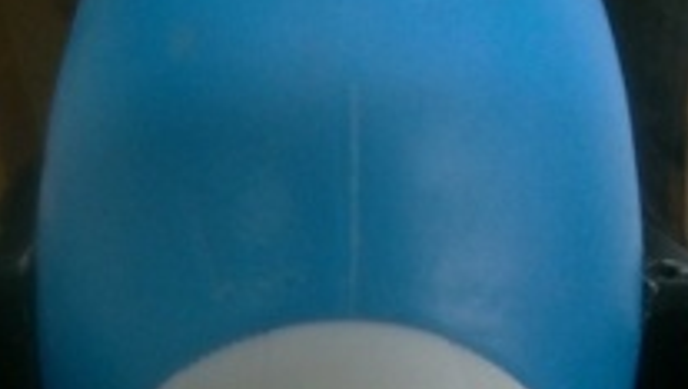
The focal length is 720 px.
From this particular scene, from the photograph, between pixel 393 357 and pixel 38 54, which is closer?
pixel 393 357

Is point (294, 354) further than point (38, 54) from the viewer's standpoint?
No

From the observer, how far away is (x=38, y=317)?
0.246 feet

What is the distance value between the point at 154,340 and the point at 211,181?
0.053ft

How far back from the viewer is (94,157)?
71mm

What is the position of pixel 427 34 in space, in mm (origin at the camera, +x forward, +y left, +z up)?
(72, -8, 15)

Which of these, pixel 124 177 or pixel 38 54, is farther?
pixel 38 54

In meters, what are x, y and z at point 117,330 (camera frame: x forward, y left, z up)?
(0.069, 0.022, -0.013)

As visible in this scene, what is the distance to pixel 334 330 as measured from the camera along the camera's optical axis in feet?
0.212

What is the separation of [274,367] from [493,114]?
3.2 centimetres

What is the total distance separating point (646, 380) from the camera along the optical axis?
89 millimetres

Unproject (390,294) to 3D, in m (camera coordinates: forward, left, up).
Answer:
(0.068, -0.004, -0.009)

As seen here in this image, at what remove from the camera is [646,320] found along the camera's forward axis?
0.086m

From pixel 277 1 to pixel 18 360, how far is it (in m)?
0.047

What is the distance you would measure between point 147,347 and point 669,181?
0.058 m

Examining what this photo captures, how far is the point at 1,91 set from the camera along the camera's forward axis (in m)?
0.078

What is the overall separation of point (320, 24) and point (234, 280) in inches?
1.02

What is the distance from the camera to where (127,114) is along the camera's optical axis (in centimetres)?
7.0

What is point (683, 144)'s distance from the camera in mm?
82

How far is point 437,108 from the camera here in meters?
0.071

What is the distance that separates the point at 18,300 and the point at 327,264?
0.111 feet
